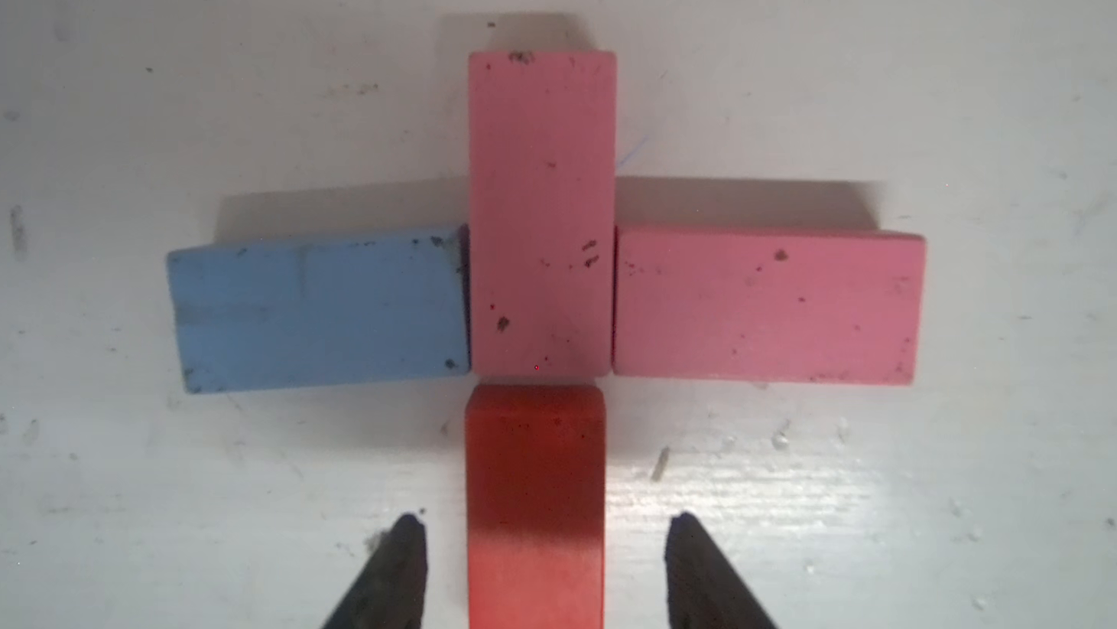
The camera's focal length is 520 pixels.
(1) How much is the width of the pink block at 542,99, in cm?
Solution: ~2.8 centimetres
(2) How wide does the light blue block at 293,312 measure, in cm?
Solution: ~2.8 centimetres
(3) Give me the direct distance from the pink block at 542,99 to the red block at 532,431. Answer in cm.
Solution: ~6.2 centimetres
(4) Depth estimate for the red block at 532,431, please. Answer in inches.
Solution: ~4.2 inches
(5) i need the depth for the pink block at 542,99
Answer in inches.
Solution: ~3.8 inches
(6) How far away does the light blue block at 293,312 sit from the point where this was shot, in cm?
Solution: ~10.4 centimetres
